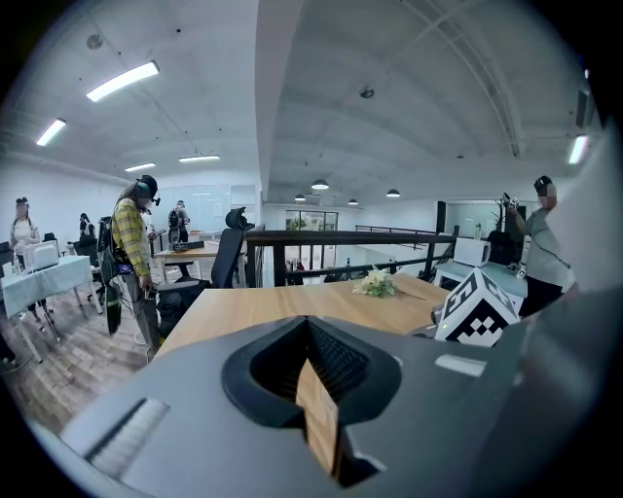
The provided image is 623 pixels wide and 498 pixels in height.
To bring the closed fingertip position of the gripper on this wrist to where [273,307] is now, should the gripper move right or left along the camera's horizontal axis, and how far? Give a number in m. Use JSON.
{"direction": "left", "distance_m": 0.146}

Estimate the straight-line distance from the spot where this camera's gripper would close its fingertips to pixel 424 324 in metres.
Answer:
0.53

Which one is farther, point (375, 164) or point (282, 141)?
point (375, 164)

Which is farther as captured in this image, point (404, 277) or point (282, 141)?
point (282, 141)

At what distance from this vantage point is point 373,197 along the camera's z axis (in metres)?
6.70

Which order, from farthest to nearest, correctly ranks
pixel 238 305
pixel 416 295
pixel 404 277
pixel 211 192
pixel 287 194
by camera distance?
pixel 287 194 > pixel 211 192 > pixel 404 277 > pixel 416 295 > pixel 238 305

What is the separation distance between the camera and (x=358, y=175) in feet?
20.24

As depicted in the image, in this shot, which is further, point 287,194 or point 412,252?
point 287,194

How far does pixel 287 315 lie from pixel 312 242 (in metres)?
0.45

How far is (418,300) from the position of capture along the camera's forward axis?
0.56m

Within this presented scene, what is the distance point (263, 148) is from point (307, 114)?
76.50 inches

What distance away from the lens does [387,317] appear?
46.2 centimetres

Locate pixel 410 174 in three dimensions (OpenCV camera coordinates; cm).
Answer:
(423.8, -304.6, 507.0)

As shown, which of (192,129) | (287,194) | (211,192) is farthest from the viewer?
(287,194)

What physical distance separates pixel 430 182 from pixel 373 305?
21.556 ft

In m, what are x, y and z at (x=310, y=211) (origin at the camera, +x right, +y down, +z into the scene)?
(0.036, -1.758, 7.128)

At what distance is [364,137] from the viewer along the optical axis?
3511mm

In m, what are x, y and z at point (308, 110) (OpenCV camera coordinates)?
(-0.027, -3.119, 2.618)

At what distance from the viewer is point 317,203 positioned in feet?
23.94

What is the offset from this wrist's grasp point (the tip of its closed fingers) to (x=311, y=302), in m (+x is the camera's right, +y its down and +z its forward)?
(-0.001, 0.177, 0.466)

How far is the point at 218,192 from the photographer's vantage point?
14.780 feet

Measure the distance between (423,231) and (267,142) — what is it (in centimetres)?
632.7

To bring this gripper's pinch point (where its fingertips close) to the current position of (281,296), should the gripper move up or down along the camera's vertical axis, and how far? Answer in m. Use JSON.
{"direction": "down", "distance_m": 0.165}

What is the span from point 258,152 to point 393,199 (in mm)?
6151

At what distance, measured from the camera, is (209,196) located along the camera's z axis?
4.43 metres

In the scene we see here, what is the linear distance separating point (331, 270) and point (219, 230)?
16.372ft

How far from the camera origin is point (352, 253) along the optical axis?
8275 mm
